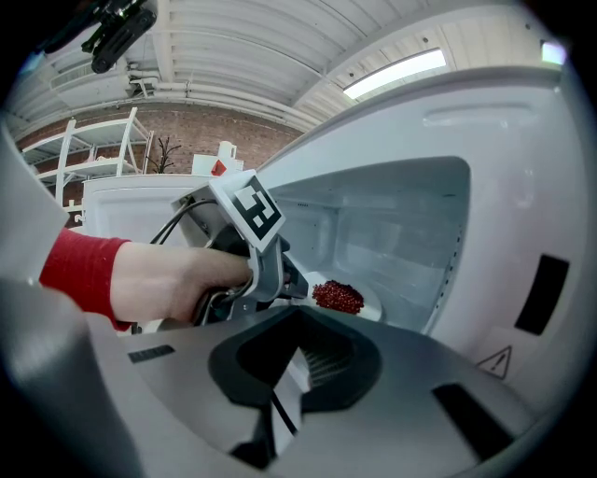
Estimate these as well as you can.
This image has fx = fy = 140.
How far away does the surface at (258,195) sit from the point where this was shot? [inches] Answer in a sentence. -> Seen from the camera, the surface at (258,195) lies at a depth of 4.5 in.
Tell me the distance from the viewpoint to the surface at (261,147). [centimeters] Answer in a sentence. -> Along the camera's viewing axis, the surface at (261,147) is 183.9 cm out.
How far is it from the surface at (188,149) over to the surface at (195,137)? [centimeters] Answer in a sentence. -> The surface at (188,149) and the surface at (195,137) sit about 18.7 cm from each other.
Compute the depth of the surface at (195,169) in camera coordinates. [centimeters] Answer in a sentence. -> In camera coordinates, the surface at (195,169) has a depth of 105.8 cm.
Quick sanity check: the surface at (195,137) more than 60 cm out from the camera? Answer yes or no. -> Yes.
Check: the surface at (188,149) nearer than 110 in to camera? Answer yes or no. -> Yes.
